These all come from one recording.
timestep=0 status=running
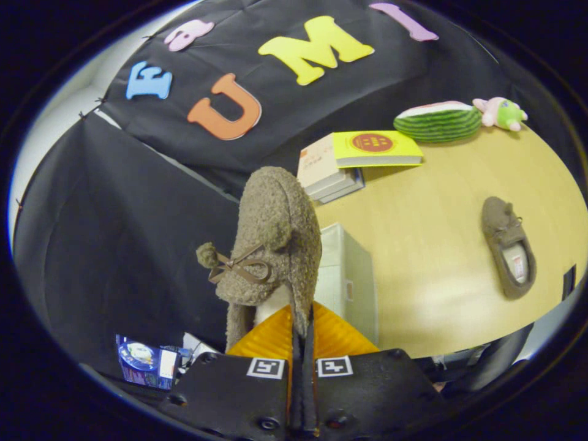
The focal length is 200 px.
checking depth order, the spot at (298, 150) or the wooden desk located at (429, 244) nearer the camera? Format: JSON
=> {"value": "wooden desk located at (429, 244)"}
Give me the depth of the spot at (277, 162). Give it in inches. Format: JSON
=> {"value_in": 36.9}
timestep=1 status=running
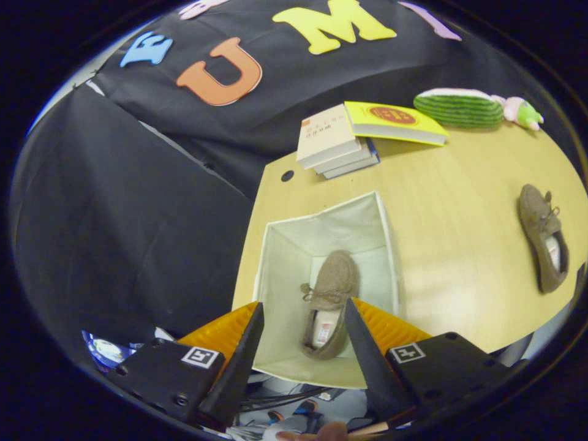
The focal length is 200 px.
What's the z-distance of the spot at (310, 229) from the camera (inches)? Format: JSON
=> {"value_in": 13.5}
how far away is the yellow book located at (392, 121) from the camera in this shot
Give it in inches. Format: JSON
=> {"value_in": 16.0}
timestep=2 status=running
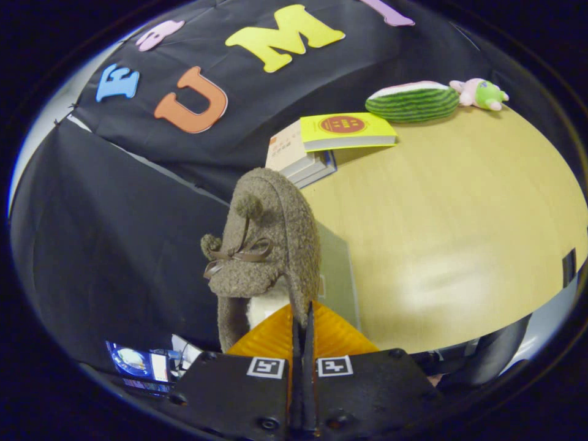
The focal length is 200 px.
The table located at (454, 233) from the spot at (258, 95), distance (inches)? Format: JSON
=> {"value_in": 31.5}
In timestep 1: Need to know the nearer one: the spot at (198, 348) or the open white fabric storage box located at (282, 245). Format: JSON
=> {"value": "spot at (198, 348)"}
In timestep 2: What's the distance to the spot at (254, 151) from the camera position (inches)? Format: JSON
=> {"value_in": 34.3}
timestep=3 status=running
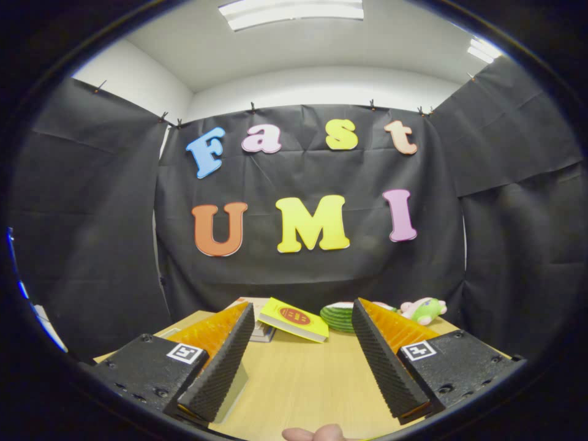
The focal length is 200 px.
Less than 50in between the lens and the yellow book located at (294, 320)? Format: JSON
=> {"value": true}
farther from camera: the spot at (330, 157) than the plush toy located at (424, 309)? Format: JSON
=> {"value": true}
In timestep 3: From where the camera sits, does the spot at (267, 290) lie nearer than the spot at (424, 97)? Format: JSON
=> {"value": true}
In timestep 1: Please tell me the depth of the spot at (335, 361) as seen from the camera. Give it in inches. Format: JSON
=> {"value_in": 10.4}
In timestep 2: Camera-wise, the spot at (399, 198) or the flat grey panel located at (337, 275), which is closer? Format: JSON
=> {"value": "flat grey panel located at (337, 275)"}
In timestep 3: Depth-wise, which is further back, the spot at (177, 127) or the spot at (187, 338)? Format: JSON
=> {"value": "spot at (177, 127)"}
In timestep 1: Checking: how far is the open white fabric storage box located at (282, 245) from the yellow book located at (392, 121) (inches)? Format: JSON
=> {"value_in": 17.2}
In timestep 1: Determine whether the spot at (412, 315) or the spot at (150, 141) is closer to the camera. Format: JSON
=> {"value": "spot at (412, 315)"}
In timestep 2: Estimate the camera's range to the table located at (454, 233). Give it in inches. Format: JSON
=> {"value_in": 11.5}
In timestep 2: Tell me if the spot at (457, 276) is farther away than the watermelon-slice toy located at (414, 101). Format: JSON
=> {"value": false}
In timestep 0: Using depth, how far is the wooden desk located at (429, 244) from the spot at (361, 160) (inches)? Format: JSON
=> {"value_in": 12.7}
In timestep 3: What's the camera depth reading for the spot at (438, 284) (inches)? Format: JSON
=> {"value_in": 32.6}
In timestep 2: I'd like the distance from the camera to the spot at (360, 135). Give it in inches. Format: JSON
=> {"value_in": 18.7}
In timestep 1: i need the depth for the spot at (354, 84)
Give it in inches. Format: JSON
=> {"value_in": 20.8}
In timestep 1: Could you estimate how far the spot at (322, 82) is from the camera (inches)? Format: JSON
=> {"value_in": 21.5}
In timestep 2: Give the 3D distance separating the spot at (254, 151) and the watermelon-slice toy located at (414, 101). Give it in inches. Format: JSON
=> {"value_in": 27.9}
